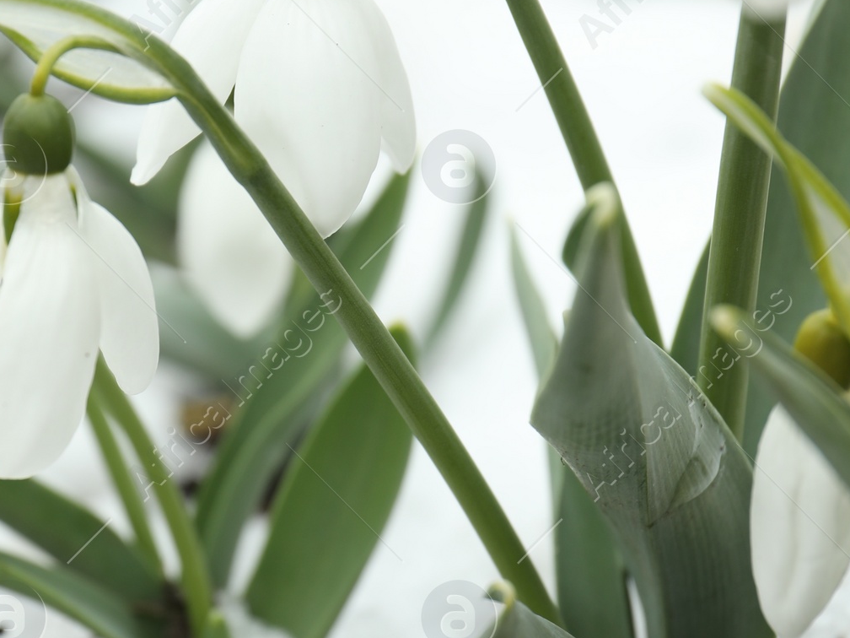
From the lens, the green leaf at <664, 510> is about 22.8 centimetres away.
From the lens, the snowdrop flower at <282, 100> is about 21.0 centimetres away.
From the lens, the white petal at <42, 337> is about 20.7 centimetres away.
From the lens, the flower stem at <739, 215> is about 22.4 centimetres away.
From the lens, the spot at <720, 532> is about 23.1 centimetres away.
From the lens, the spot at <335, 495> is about 27.8 centimetres away.
